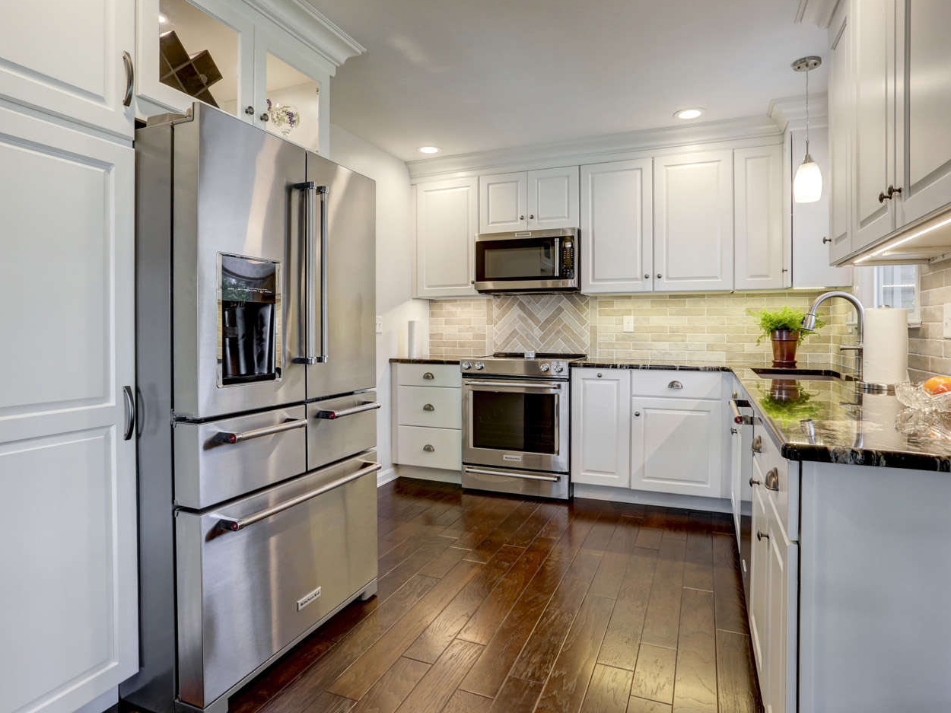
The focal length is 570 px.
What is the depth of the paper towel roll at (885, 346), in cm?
200.8
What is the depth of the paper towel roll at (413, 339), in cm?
422.7
